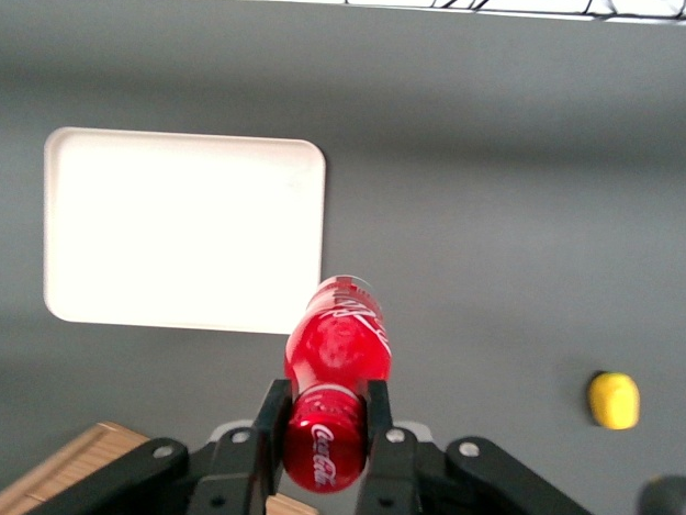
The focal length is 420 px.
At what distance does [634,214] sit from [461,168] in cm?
25.4

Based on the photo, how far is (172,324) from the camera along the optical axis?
23.57 inches

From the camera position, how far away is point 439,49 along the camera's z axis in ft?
1.860

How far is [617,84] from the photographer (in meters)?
0.568

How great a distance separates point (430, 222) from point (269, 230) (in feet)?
0.732

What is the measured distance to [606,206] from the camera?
1.904ft

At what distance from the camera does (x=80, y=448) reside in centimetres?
55.1

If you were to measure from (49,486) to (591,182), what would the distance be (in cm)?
78.0

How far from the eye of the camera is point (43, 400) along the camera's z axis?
60.8 cm

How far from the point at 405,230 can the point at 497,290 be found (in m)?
0.156

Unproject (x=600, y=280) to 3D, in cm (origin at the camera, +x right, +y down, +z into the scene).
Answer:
(36.5, 3.3, 58.8)

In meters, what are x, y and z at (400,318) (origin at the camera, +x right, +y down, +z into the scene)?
(0.080, 0.087, 0.595)

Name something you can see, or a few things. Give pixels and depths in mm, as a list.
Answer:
- bottle (337, 342): 179 mm

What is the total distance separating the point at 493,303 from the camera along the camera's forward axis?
1.943 feet

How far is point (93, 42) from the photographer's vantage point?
1.872 feet
